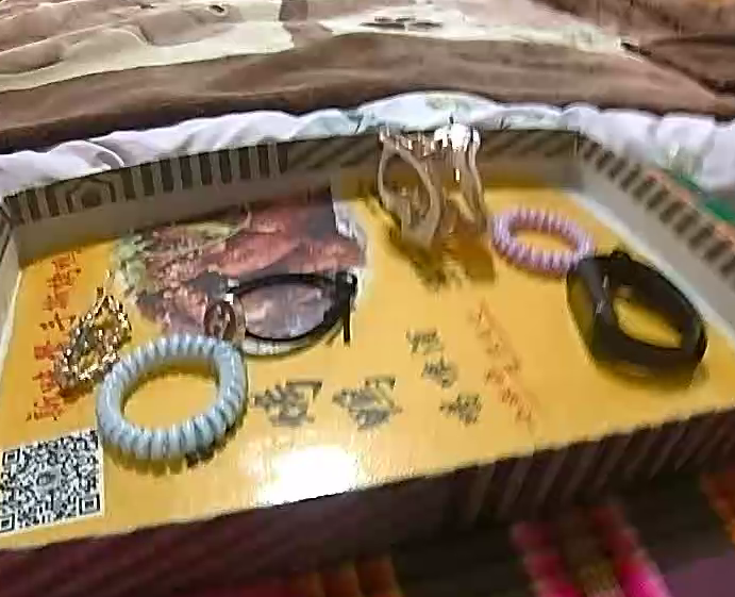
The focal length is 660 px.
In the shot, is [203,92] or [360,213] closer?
[360,213]

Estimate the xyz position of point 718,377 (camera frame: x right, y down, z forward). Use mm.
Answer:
(145, 25, 242)

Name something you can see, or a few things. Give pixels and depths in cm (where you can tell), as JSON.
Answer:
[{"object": "tray", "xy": [554, 477], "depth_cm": 17.2}, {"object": "pale blue coil band", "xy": [173, 402]}, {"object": "black band", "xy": [634, 328]}]

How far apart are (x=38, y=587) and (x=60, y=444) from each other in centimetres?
6.9

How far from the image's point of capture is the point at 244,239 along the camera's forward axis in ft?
1.02

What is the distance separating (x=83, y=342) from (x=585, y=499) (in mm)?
191

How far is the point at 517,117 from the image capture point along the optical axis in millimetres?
650

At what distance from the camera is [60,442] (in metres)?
0.20

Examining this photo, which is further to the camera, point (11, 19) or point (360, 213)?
point (11, 19)

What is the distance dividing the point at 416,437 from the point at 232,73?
658 mm

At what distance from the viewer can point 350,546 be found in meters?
0.17

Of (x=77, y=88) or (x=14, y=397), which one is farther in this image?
(x=77, y=88)

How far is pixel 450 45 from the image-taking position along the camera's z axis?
0.94 m

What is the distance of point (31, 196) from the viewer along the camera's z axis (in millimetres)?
305

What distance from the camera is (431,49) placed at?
2.993 feet

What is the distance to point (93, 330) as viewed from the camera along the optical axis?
24.4cm

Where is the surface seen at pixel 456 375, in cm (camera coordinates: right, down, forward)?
(3.2, 2.7, 23.0)

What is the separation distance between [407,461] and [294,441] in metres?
0.04
